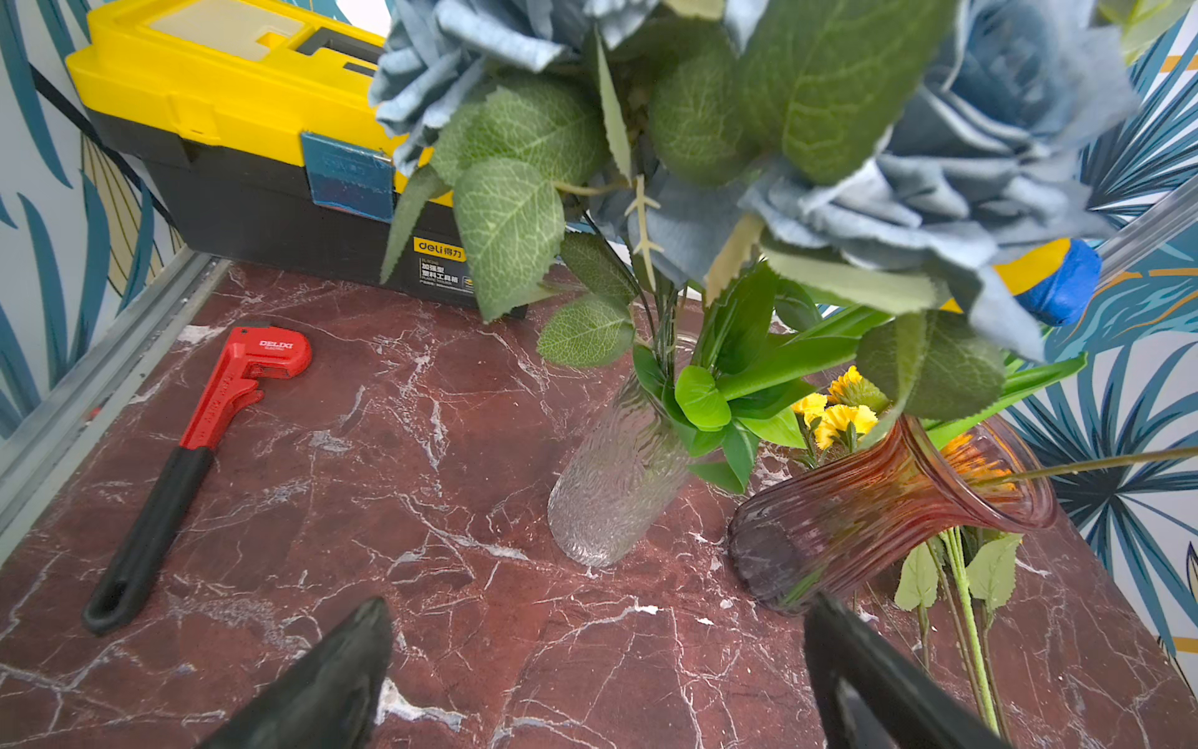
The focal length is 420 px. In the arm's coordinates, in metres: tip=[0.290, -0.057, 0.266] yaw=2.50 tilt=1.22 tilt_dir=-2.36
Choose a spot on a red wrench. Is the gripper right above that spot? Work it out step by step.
Red wrench: pixel (264, 349)
Where the gripper would land: (460, 715)
Error right in the picture ≈ -0.210 m
Error up in the picture ≈ 0.225 m
Picture right, in the arm's axes = (cos(yaw), sin(yaw)) = (cos(2.50), sin(2.50)) = (-0.801, 0.598)
Picture up, in the arm's axes = (-sin(yaw), cos(yaw)) = (-0.598, -0.801)
Move = error right × picture right + error up × picture up = -0.210 × (-0.801, 0.598) + 0.225 × (-0.598, -0.801) = (0.034, -0.306) m
New position = tip + move = (0.290, -0.057) + (0.034, -0.306) = (0.324, -0.363) m
Length of the move = √(0.034² + (-0.306)²) = 0.308 m
Lined up (within 0.02 m)? 0.308 ≥ 0.02, so no
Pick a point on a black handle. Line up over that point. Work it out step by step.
Black handle: pixel (122, 591)
Where the gripper would land: (460, 715)
Error right in the picture ≈ -0.210 m
Error up in the picture ≈ 0.052 m
Picture right, in the arm's axes = (cos(yaw), sin(yaw)) = (cos(2.50), sin(2.50)) = (-0.801, 0.598)
Picture up, in the arm's axes = (-sin(yaw), cos(yaw)) = (-0.598, -0.801)
Move = error right × picture right + error up × picture up = -0.210 × (-0.801, 0.598) + 0.052 × (-0.598, -0.801) = (0.137, -0.167) m
New position = tip + move = (0.290, -0.057) + (0.137, -0.167) = (0.427, -0.224) m
Length of the move = √(0.137² + (-0.167)²) = 0.216 m
Lined up already (within 0.02 m)? 0.216 ≥ 0.02, so no
